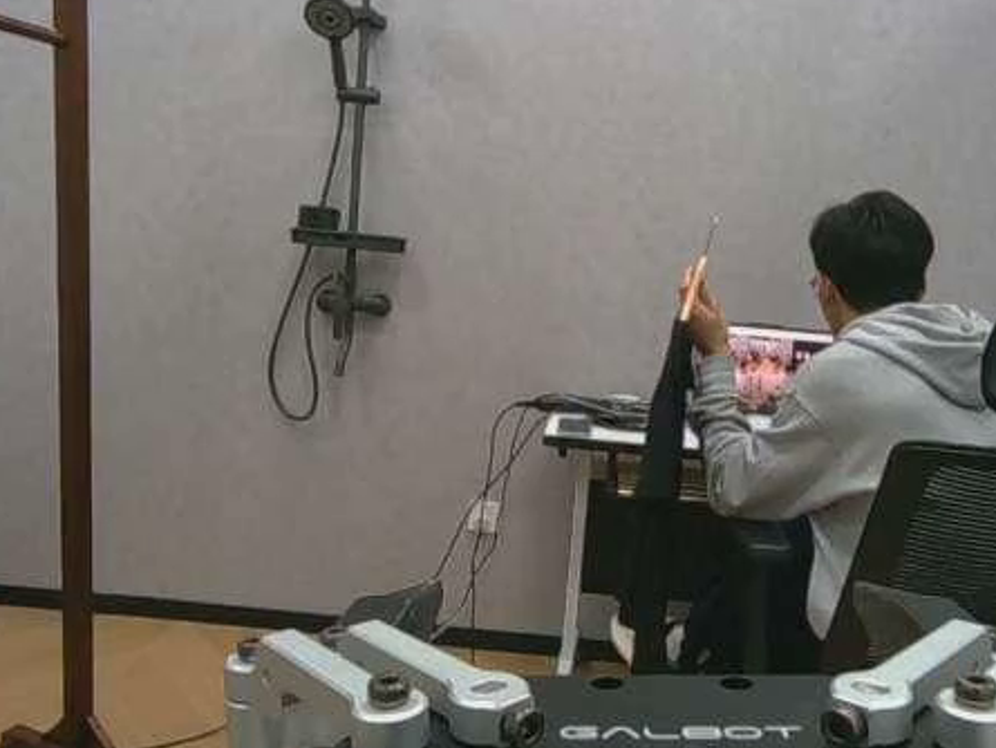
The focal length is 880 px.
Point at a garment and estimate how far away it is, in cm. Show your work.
Location: (898, 379)
Opposite edges: (739, 517), (983, 320)
Span in the image = √((983 − 739)² + (517 − 320)²) = 314 px
Real span ≈ 48.4 cm
Distance from the camera = focal length × real span ÷ span in the image = 880 × 48.4 ÷ 314 = 135.6 cm
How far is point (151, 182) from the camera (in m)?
2.335
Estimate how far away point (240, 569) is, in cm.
249.6
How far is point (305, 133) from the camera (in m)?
2.315
